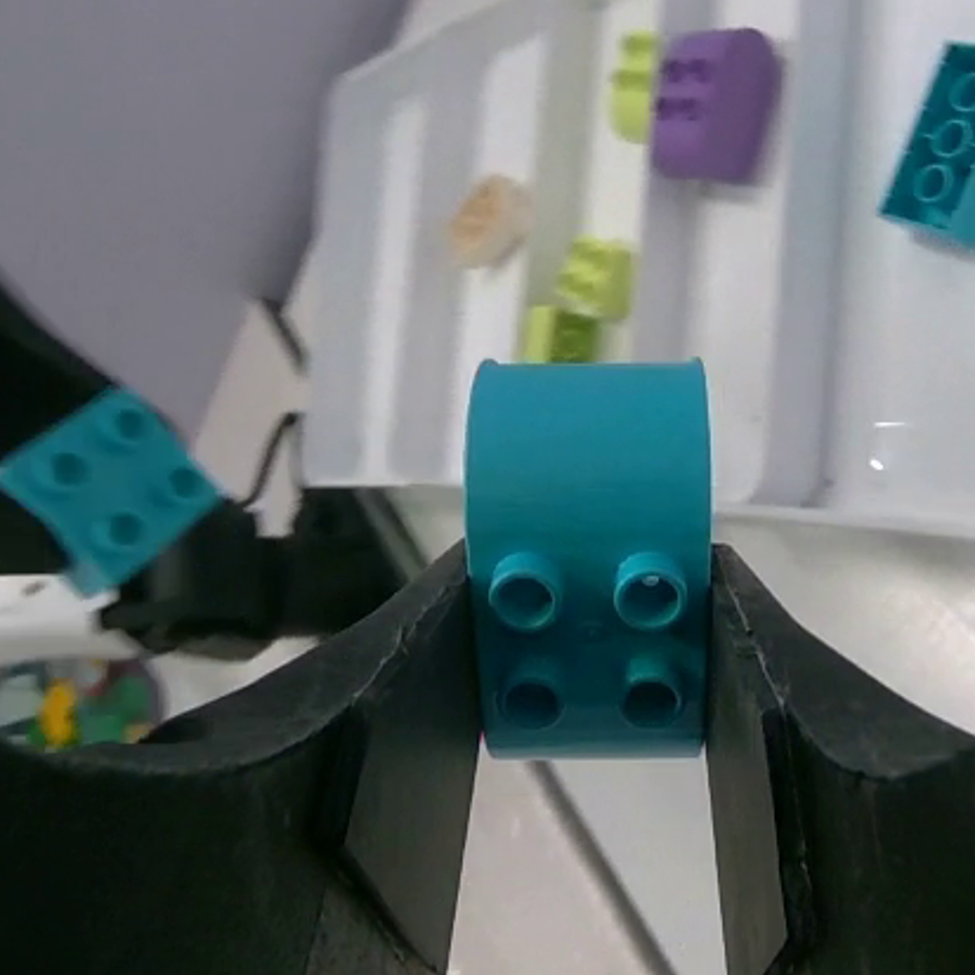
> I'm about to grab the purple brick. How wide is it?
5 centimeters.
> Estimate how far from the lens the purple brick is.
37 centimeters.
